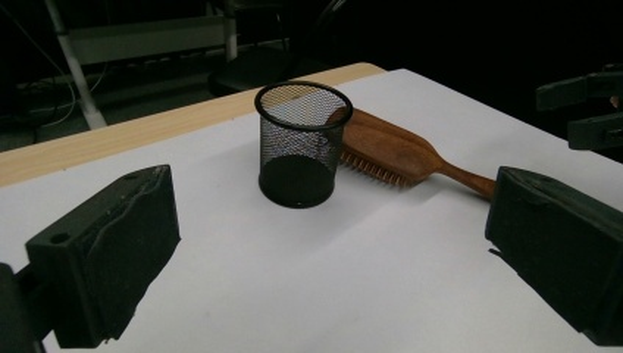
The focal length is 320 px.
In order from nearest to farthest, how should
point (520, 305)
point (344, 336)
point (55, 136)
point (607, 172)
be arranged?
point (344, 336) < point (520, 305) < point (607, 172) < point (55, 136)

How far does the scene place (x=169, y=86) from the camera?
1.782 metres

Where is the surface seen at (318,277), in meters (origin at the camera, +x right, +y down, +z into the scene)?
(0.006, 0.084, 0.268)

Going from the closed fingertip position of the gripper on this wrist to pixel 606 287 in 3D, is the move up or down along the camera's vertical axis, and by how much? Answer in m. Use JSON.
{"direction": "down", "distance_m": 0.020}

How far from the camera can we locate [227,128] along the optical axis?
1.376 feet

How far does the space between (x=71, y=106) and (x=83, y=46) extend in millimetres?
340

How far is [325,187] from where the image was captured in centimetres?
32.3

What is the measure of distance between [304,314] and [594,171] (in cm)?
44.9

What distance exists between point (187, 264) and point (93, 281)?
0.218 metres

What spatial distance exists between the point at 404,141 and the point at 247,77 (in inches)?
30.46

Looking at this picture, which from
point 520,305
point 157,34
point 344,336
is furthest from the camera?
point 157,34

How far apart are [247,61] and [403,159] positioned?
0.920 metres

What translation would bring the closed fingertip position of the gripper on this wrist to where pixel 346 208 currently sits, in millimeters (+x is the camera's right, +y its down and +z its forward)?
(26, 31, 220)

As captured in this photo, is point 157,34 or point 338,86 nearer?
point 338,86

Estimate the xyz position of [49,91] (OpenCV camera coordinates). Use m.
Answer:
(-1.297, -0.419, 1.564)

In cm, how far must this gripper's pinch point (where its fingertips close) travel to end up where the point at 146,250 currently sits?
6.3

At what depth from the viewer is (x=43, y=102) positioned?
151.4cm

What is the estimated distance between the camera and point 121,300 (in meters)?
0.068

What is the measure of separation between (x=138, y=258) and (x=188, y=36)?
5.802 ft

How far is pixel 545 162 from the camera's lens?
0.437 meters

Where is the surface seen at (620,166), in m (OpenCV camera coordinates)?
(0.437, -0.014, 0.447)

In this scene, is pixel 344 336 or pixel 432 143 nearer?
pixel 344 336

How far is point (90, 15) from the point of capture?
4.924 ft

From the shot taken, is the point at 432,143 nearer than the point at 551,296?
No

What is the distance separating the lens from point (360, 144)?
345mm

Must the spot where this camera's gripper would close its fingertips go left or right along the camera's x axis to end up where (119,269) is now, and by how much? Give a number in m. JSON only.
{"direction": "left", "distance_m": 0.051}

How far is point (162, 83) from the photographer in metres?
1.802
